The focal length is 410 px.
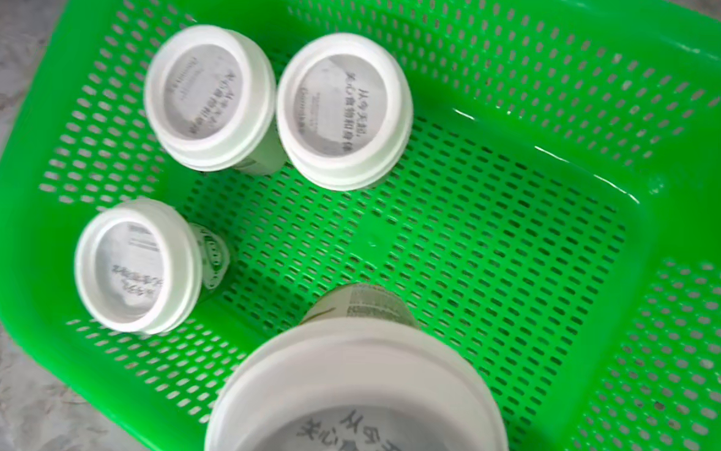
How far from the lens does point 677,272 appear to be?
0.727 feet

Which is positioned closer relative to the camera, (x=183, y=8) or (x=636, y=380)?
(x=636, y=380)

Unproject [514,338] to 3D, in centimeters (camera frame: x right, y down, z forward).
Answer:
(9.6, 6.7, 25.5)

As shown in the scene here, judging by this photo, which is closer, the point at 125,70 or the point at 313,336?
the point at 313,336

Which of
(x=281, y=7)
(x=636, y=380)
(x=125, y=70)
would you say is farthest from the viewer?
(x=281, y=7)

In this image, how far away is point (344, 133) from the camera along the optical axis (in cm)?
20.9

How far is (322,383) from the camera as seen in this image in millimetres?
79

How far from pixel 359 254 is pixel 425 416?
0.200 m

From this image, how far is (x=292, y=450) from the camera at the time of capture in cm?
8.4

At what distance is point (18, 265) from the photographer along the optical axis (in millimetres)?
219

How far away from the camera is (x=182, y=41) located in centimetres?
22.5

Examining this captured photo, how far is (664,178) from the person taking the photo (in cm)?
22.6

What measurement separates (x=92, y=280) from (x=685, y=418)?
11.74 inches

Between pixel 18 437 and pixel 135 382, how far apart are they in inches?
8.55

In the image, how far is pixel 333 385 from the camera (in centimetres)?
7.9

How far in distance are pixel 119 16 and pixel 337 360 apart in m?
0.235

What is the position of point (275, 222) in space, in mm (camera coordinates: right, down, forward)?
(-60, -1, 291)

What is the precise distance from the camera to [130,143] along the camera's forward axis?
26.1 centimetres

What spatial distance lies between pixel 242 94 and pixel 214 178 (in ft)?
0.324

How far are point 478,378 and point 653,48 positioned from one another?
164 mm

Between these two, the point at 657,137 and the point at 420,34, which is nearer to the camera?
the point at 657,137

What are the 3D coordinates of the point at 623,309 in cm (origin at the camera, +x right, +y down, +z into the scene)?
(15.7, 4.8, 24.5)

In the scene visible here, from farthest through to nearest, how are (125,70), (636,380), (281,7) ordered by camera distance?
(281,7), (125,70), (636,380)
